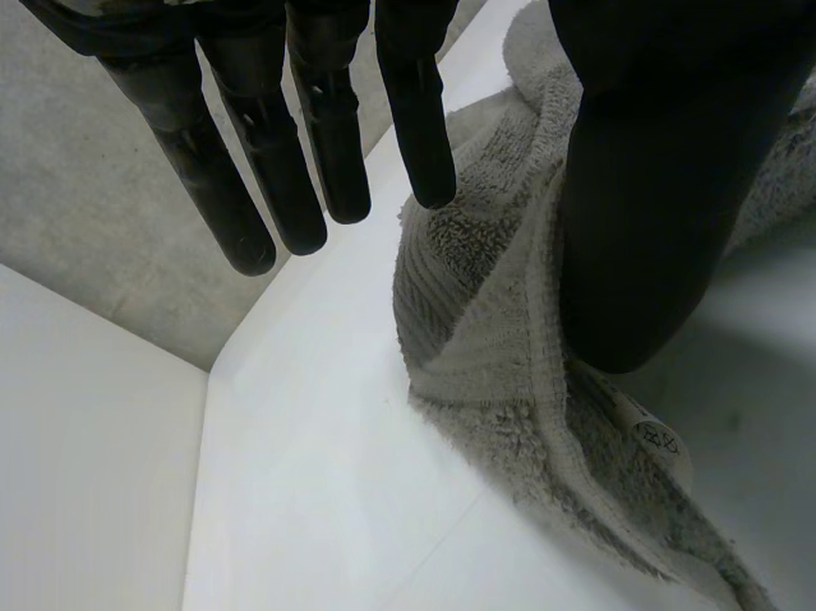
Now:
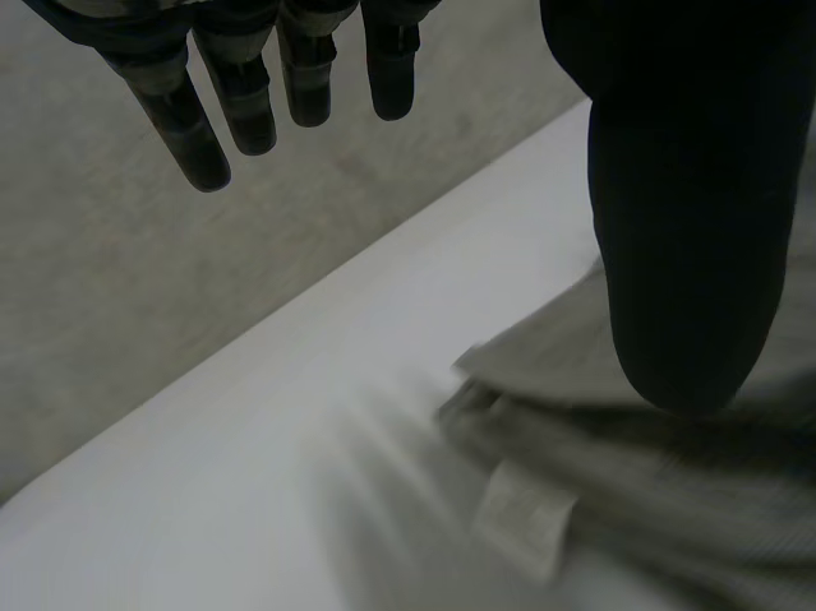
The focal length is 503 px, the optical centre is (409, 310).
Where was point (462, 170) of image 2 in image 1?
out of view
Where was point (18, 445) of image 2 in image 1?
[205, 314]
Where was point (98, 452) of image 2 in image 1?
[270, 301]
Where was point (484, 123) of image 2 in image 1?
out of view
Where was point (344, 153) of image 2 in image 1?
out of view
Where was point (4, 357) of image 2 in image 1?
[167, 241]
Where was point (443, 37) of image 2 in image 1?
out of view
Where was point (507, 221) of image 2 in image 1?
out of view
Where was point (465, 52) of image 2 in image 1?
out of view
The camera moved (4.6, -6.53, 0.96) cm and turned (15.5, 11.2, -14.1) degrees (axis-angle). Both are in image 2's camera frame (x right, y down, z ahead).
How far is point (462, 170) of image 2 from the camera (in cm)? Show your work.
In image 1: out of view, so can't triangulate
Depth ≈ 75.1 cm
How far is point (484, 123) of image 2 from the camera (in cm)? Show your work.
In image 1: out of view, so can't triangulate
Depth ≈ 75.3 cm
